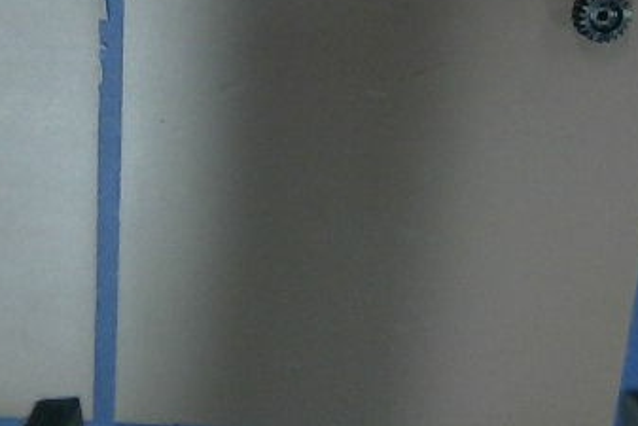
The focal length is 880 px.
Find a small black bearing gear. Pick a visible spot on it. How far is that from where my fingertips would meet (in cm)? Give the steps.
Where the fingertips would meet: at (345, 411), depth ≈ 16.0 cm
Small black bearing gear: at (602, 16), depth ≈ 35.9 cm
Ahead = object depth - fingertip depth = 35.9 - 16.0 = 19.9 cm
Right of the fingertips ≈ 12.0 cm
Down from the fingertips ≈ -9.0 cm
Straight-line distance = √(ahead² + right² + down²) = √(19.9² + 12.0² + (-9.0)²) = 24.9 cm
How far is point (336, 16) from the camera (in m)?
0.363
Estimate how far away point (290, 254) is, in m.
0.389
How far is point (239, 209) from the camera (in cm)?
38.4
